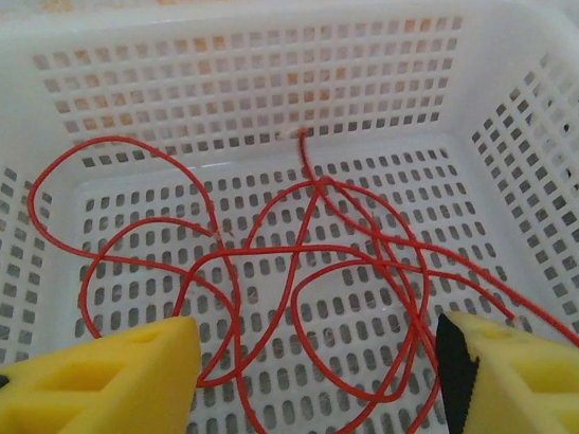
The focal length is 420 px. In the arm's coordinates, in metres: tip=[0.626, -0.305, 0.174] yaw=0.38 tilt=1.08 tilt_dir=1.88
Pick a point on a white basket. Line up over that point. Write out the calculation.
White basket: pixel (294, 21)
Where the gripper would land: (285, 413)
Error right in the picture ≈ -0.007 m, ignoring height (the point only appears right of the landing spot because of the viewpoint)
Error up in the picture ≈ 0.186 m
Picture right, in the arm's axes = (cos(yaw), sin(yaw)) = (cos(0.38), sin(0.38)) = (0.929, 0.371)
Picture up, in the arm's axes = (-sin(yaw), cos(yaw)) = (-0.371, 0.929)
Move = error right * picture right + error up * picture up = -0.007 * (0.929, 0.371) + 0.186 * (-0.371, 0.929) = (-0.076, 0.170) m
Target = tip + move = (0.626, -0.305) + (-0.076, 0.170) = (0.550, -0.135) m
Distance to move = sqrt((-0.076)^2 + 0.170^2) = 0.186 m
Lined up before moving (within 0.02 m)? 0.186 >= 0.02, so no
